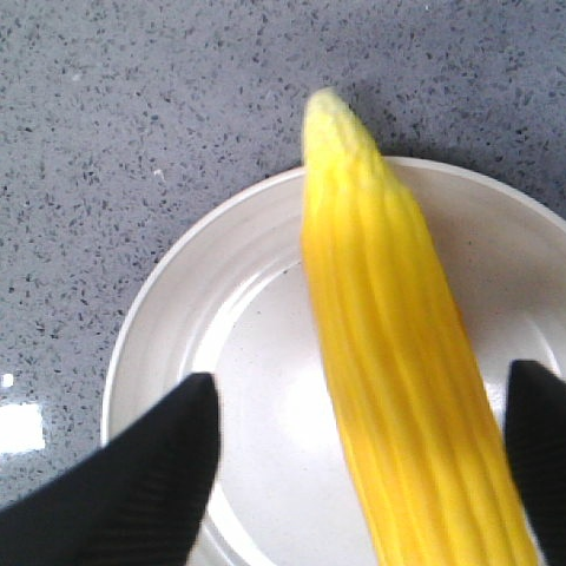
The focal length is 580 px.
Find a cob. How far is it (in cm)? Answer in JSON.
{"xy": [418, 427], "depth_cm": 13.8}
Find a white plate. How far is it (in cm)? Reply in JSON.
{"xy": [222, 309], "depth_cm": 22.2}
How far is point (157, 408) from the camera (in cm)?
10.0
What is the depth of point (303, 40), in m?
0.229
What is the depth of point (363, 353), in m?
0.150
